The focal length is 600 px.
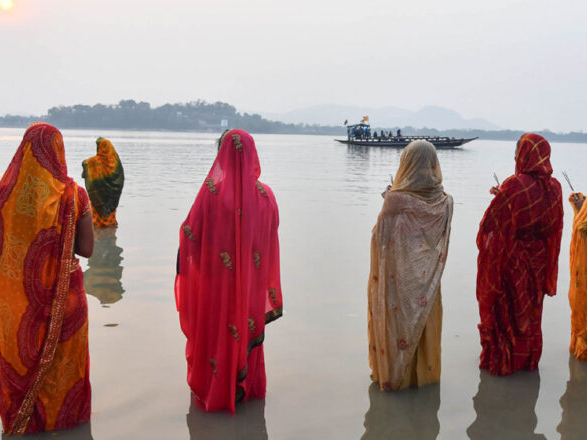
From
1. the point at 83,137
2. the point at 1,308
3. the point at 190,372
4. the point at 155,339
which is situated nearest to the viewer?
the point at 1,308

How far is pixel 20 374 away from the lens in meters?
3.08

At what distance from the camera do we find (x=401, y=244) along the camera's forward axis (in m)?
3.73

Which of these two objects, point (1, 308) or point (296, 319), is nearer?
point (1, 308)

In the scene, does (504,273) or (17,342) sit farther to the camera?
(504,273)

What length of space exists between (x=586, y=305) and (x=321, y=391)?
2.05 meters

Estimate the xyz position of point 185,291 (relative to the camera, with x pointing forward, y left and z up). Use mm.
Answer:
(3542, 636, -422)

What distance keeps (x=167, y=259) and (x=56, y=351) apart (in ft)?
16.0

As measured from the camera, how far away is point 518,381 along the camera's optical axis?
4150 mm

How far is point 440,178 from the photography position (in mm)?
3748

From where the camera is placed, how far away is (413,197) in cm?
370

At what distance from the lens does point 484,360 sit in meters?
4.36

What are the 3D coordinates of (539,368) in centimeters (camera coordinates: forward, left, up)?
(443, -184, -111)

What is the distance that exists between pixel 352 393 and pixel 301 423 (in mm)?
553

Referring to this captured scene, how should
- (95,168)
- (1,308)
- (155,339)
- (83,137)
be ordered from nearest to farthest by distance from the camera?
(1,308) < (155,339) < (95,168) < (83,137)

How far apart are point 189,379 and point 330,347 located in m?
1.55

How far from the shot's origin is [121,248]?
863 centimetres

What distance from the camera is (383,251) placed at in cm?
376

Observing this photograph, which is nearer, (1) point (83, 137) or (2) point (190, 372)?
(2) point (190, 372)

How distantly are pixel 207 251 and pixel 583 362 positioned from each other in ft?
10.1

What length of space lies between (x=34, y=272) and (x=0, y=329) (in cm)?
33

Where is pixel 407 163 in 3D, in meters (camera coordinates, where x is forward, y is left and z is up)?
(3.75, -0.72, 0.36)

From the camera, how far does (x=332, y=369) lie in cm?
440
